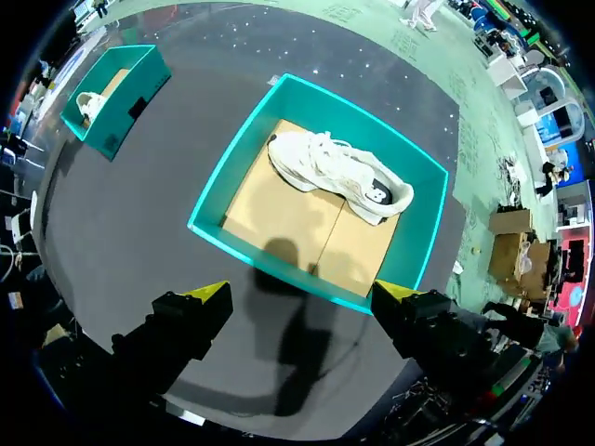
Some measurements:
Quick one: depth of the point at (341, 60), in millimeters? 1312 mm.
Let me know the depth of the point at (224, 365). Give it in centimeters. 34.2 cm.
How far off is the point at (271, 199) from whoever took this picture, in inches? 15.4 in.
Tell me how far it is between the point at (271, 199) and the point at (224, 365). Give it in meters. 0.416 m.
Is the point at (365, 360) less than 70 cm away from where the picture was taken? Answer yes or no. Yes.
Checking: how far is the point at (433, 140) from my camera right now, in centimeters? 143.0 cm.
